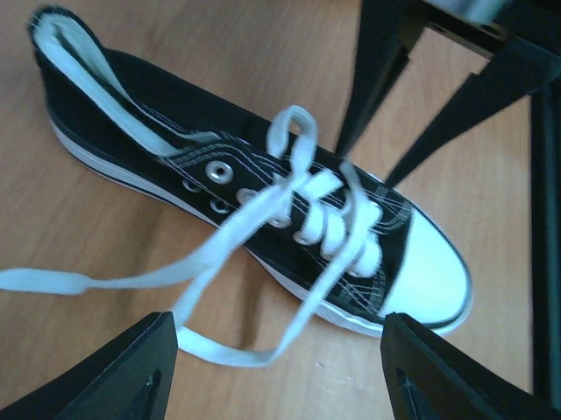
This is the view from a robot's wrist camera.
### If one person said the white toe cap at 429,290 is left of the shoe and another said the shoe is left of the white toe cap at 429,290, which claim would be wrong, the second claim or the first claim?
the first claim

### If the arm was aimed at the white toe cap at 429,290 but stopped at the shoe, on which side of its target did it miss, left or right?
left

